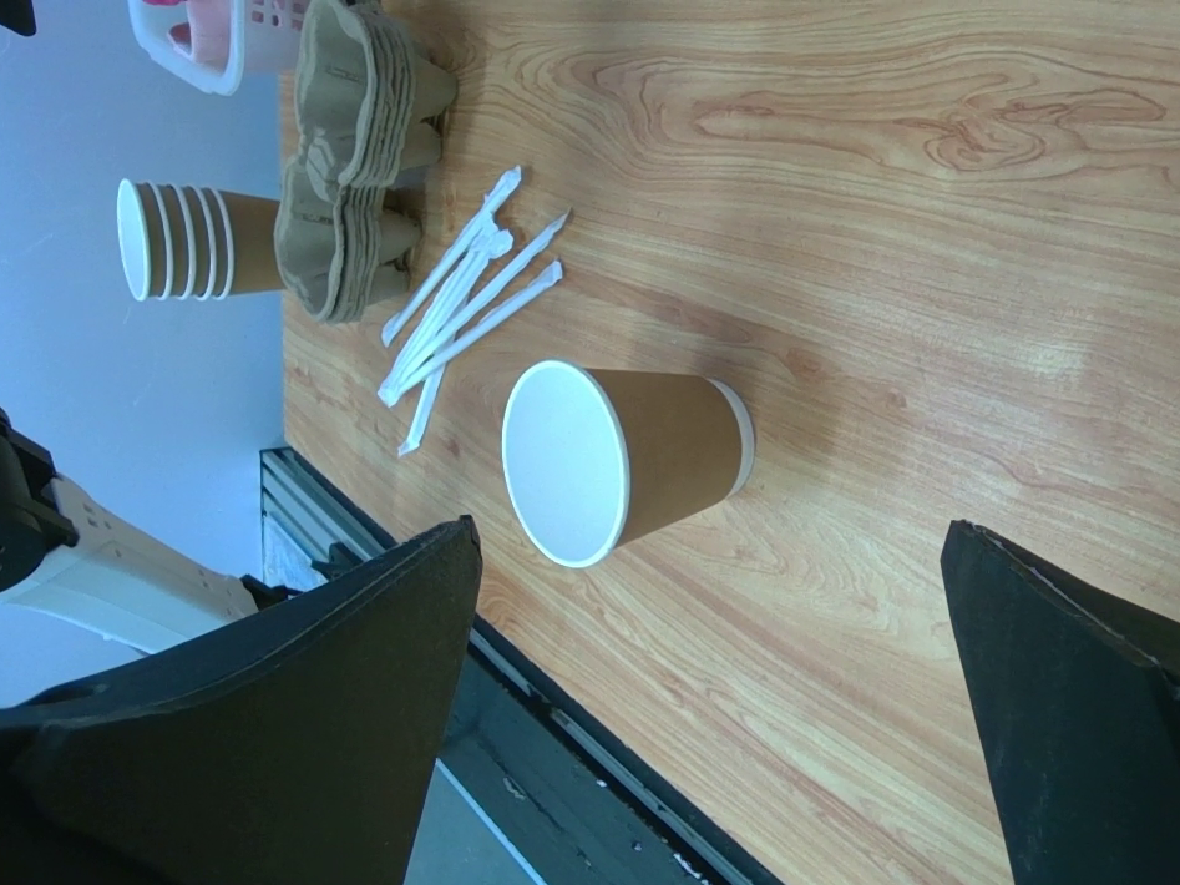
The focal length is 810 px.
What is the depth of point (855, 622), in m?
0.359
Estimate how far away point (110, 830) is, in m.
0.060
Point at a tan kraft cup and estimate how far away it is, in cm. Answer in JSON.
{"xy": [624, 440], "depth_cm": 31.3}
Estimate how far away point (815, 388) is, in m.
0.357
